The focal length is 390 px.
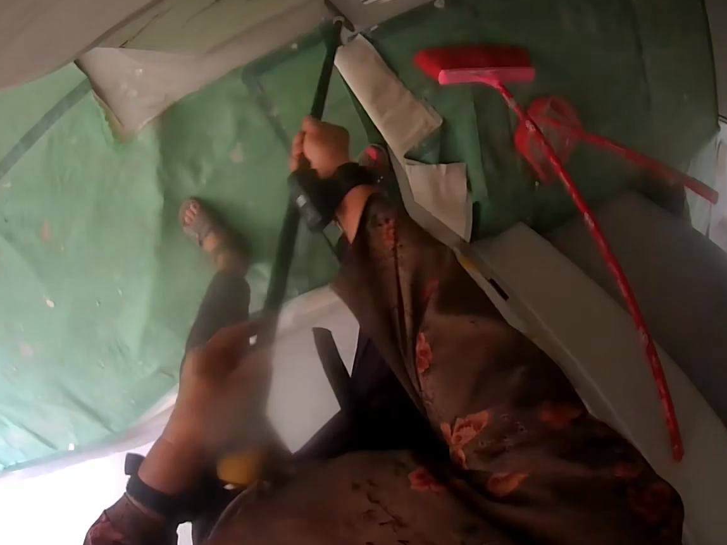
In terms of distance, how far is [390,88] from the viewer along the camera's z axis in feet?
2.971

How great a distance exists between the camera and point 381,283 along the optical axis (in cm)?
35.7

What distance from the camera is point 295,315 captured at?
101.7 centimetres

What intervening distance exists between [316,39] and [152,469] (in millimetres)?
875

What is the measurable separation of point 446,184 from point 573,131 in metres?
0.526

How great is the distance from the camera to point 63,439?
1267 millimetres

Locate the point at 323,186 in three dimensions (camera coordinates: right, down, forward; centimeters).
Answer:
(-4.3, -9.6, 42.7)

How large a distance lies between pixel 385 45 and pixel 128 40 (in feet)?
2.538

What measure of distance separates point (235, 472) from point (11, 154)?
3.314 ft

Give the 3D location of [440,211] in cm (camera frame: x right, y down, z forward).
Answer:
(22.0, -16.9, 108.2)

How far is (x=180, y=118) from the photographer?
30.88 inches

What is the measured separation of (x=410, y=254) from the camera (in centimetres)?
35.4

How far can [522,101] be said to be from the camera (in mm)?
982

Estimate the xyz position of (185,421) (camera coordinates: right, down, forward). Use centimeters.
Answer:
(-13.8, 12.1, 27.1)

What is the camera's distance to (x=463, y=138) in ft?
3.342

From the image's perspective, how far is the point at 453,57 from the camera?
86.3 cm
